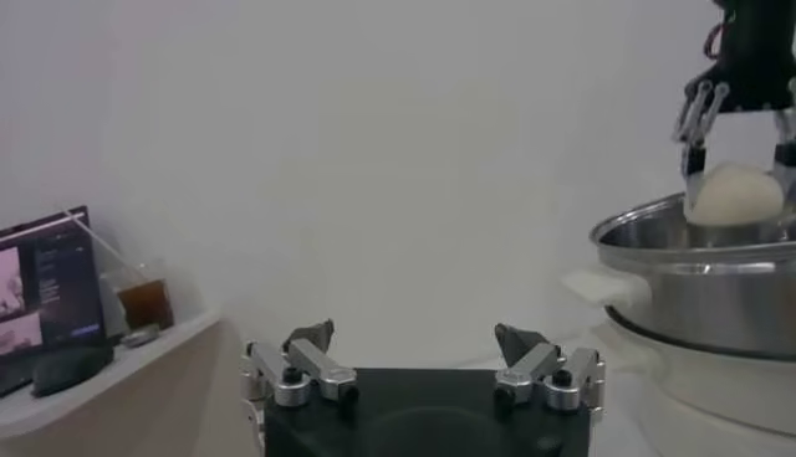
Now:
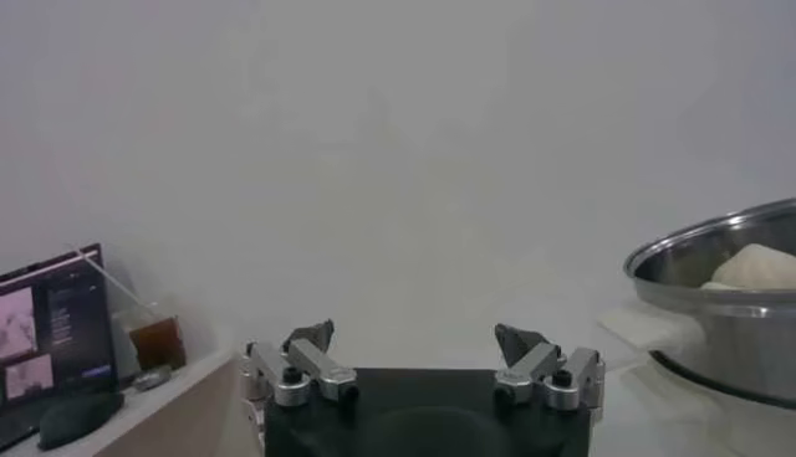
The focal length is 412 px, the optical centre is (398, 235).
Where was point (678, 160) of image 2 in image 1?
[652, 140]
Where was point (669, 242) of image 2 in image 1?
[634, 215]
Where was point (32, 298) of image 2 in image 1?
[19, 258]
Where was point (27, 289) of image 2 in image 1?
[13, 250]
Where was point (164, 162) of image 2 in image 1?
[152, 126]
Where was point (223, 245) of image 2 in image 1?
[210, 210]
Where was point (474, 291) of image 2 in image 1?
[454, 260]
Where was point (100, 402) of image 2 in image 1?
[91, 354]
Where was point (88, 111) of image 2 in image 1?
[73, 71]
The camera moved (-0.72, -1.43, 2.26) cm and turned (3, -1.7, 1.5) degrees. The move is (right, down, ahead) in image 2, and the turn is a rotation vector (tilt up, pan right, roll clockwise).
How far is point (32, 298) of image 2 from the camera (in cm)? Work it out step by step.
Match in image 1: (19, 258)
Lens distortion: small
Without the rotation = (19, 258) rotated by (-3, 1.7, -1.5) degrees = (40, 288)
Parallax in y = 288 - 298 = -10 px
Pixels from centre = 288 - 235 = 53 px
Depth = (focal length * move down - pixels from centre * move ahead) / parallax = (412 * (-1.43) - 53 * 2.26) / (-10) = (-589.16 - 119.78) / (-10) = -708.94 / (-10) = 70.9 cm
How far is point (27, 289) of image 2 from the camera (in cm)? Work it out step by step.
Match in image 1: (13, 250)
Lens distortion: small
Without the rotation = (13, 250) rotated by (-3, 1.7, -1.5) degrees = (35, 281)
Parallax in x = 35 - 27 = 8 px, too small to triangulate
Depth ~ 72.0 cm
